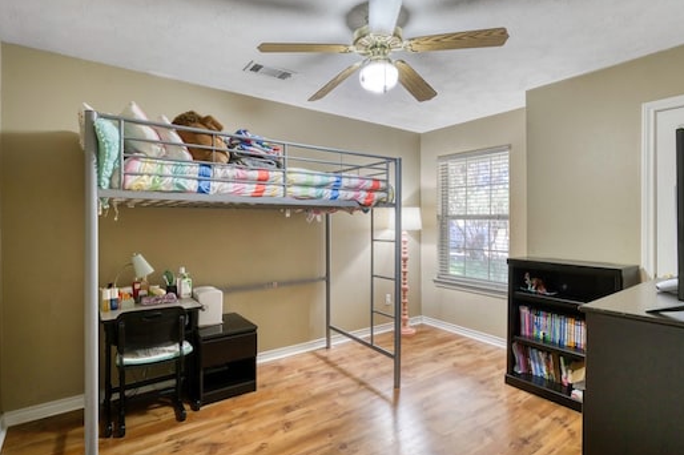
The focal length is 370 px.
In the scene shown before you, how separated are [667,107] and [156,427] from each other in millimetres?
4025

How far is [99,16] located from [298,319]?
282 centimetres

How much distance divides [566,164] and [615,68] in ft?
2.46

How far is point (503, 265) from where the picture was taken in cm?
394

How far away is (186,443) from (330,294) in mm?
1948

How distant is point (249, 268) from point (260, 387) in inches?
40.0

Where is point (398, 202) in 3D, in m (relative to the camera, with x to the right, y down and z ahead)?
(0.45, -0.20, 2.96)

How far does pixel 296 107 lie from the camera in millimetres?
3613

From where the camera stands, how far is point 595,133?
9.50ft

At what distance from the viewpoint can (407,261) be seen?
4.54m

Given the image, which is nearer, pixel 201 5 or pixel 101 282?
pixel 201 5

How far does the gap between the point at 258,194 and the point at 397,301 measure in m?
1.45

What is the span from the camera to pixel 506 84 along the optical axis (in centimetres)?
307

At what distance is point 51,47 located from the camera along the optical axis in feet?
7.91

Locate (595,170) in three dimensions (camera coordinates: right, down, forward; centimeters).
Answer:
(198, -44, 290)

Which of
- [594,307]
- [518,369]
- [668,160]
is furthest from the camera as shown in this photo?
[518,369]

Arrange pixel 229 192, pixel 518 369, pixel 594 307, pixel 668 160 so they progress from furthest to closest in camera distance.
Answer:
pixel 518 369, pixel 668 160, pixel 229 192, pixel 594 307

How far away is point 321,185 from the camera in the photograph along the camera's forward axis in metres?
2.55

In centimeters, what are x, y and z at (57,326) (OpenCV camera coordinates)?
(-196, 68, 253)

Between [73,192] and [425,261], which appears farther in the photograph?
[425,261]

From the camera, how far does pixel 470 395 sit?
9.26ft

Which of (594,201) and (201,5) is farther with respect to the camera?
(594,201)

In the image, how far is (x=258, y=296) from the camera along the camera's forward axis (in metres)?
3.42
